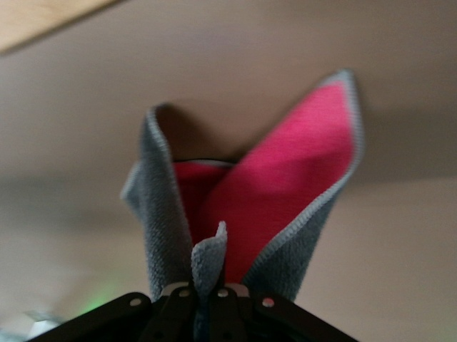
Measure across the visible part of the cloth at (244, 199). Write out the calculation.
True size ≈ 12.8 cm
Endpoints: (141, 220), (348, 178)
Apparent size = √((348 - 141)² + (220 - 178)²) = 211 px
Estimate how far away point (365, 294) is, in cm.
30.4
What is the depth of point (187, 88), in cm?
20.2
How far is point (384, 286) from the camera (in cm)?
28.7
